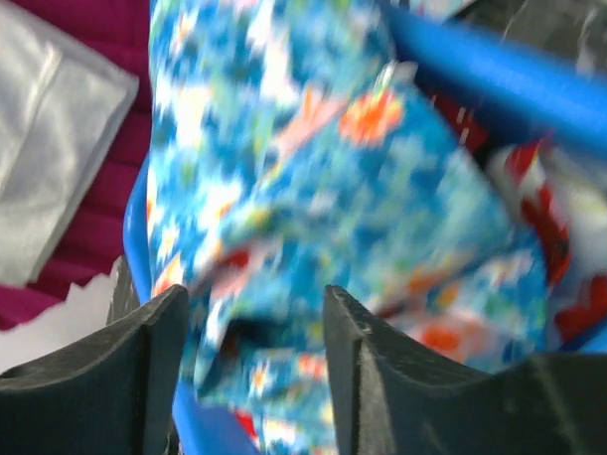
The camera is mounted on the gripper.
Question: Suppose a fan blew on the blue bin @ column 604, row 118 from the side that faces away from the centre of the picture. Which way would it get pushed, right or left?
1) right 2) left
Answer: 2

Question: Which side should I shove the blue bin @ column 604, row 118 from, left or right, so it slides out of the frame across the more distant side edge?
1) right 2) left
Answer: 1

